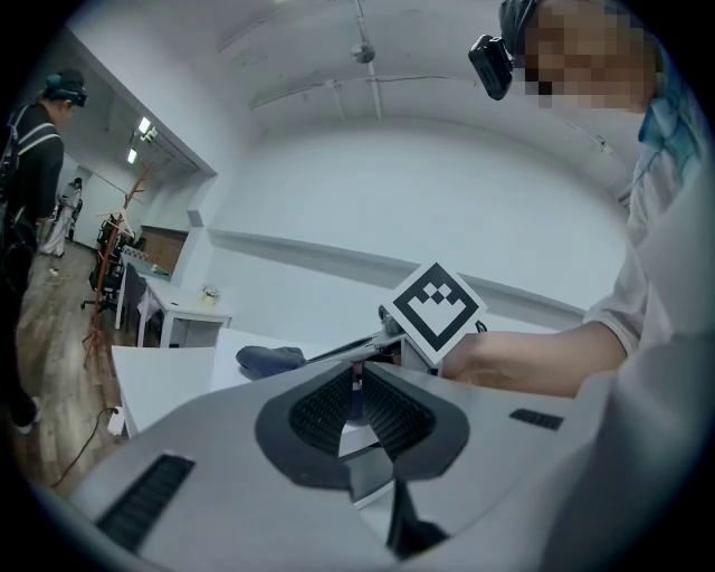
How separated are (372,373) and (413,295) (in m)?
0.07

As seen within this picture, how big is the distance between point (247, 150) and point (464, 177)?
250.4 cm

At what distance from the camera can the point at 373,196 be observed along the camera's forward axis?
1123 mm

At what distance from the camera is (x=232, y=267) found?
1.42 m

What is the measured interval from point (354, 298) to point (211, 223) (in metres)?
1.80

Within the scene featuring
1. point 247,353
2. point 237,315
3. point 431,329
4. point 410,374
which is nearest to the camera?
point 410,374

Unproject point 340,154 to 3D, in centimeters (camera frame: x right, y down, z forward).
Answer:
(-15.7, -116.5, 131.4)

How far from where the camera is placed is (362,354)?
13.6 cm

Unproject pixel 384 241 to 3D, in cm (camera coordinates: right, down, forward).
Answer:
(17.0, -25.2, 101.9)

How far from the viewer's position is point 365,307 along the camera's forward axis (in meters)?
1.09

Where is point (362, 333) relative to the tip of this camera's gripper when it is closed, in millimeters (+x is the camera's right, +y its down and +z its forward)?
(24, 275, 941)

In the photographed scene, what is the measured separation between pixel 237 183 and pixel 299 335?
6.162 feet

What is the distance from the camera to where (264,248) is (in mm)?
1386

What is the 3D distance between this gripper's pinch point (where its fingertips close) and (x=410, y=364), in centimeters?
3.5

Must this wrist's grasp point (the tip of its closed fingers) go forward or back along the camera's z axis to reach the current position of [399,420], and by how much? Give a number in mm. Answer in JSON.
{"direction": "back", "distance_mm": 40}

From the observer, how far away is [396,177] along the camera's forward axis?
1.13 m

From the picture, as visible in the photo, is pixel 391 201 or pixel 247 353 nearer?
pixel 247 353

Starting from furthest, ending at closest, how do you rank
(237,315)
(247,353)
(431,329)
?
1. (237,315)
2. (247,353)
3. (431,329)

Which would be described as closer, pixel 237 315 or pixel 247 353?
pixel 247 353

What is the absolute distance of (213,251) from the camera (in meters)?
1.55

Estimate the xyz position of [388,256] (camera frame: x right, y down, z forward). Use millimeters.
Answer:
(184, -157, 991)

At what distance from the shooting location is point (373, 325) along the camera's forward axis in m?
1.05

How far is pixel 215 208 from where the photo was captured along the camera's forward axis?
148.5 cm

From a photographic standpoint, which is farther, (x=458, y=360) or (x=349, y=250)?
(x=349, y=250)

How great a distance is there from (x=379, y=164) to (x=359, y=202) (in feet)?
1.39

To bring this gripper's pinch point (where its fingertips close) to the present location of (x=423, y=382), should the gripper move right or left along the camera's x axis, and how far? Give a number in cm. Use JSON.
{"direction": "right", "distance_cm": 2.6}

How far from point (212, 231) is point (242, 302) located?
0.97 meters
